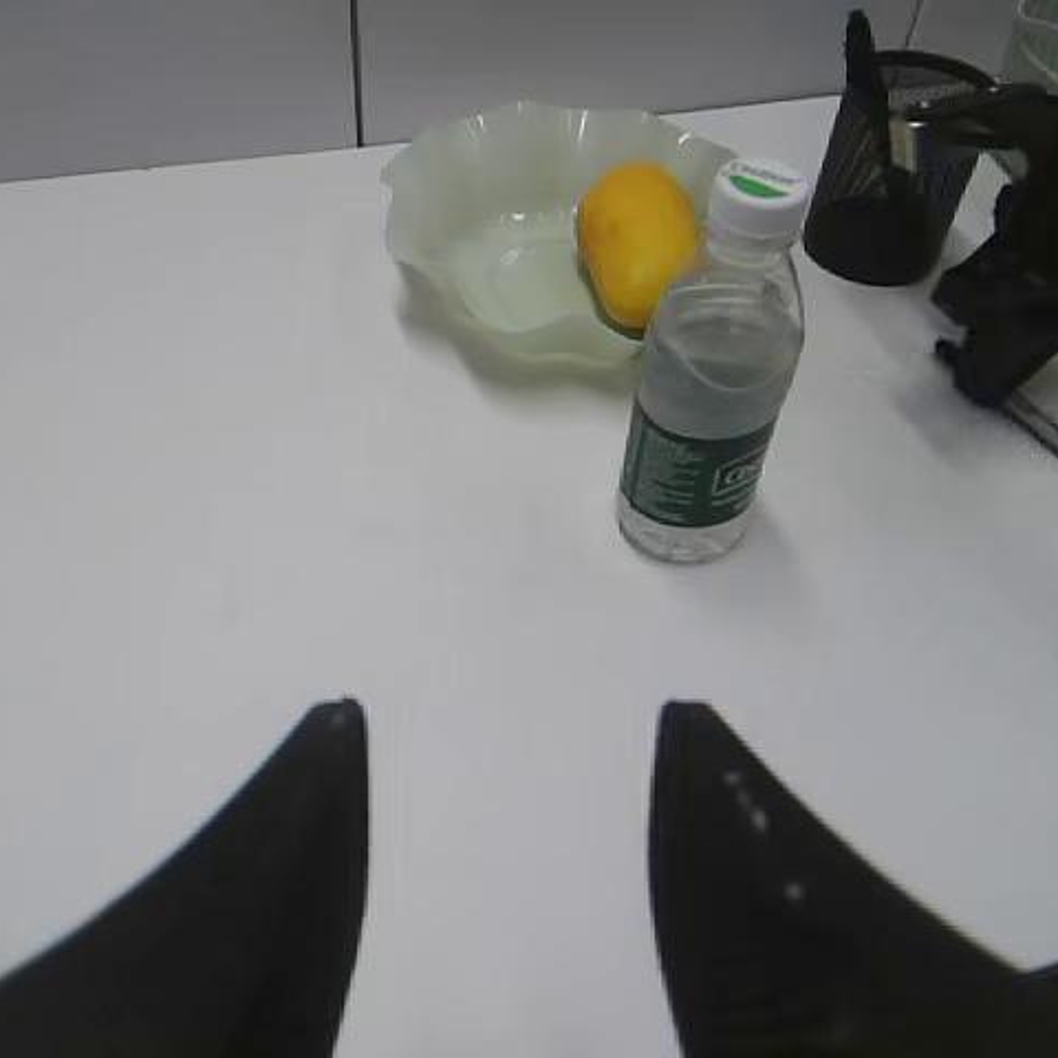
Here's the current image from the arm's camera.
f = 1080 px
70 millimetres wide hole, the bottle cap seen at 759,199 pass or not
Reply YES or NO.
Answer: YES
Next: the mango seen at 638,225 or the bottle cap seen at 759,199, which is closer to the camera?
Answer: The bottle cap is nearer.
